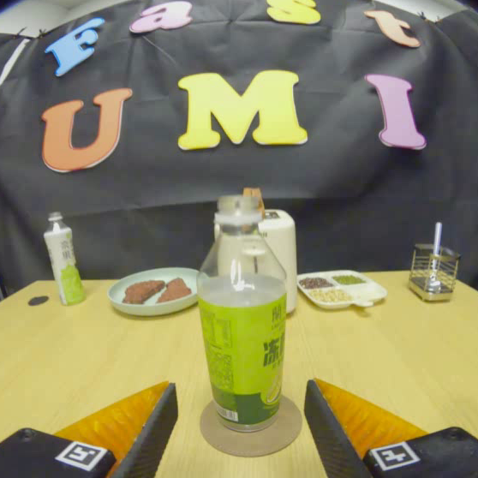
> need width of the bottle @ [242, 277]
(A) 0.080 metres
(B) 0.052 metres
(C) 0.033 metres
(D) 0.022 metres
B
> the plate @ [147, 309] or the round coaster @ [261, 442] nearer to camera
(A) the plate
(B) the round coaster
B
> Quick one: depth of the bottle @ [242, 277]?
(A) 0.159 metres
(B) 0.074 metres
A
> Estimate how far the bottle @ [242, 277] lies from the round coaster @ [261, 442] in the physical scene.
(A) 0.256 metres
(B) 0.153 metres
B
